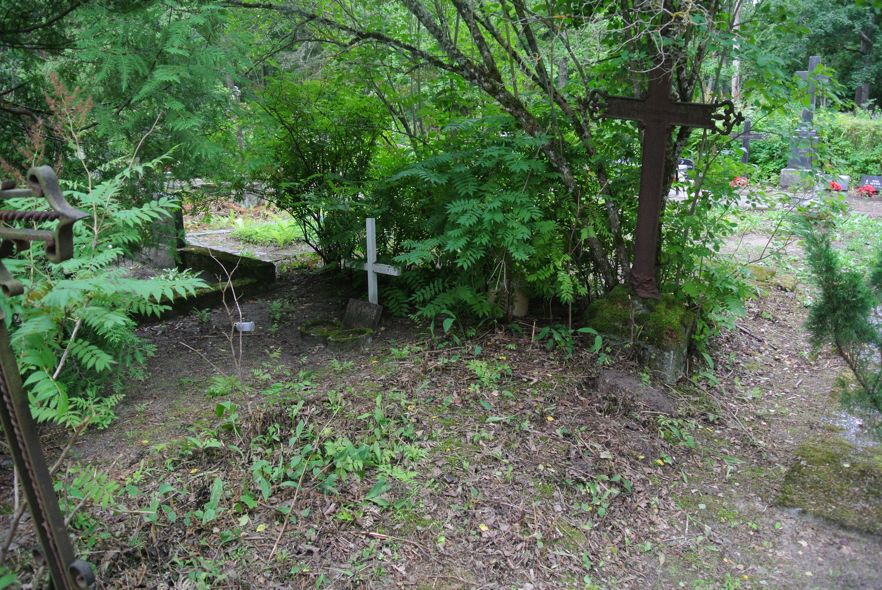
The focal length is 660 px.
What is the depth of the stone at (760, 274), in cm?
670.8
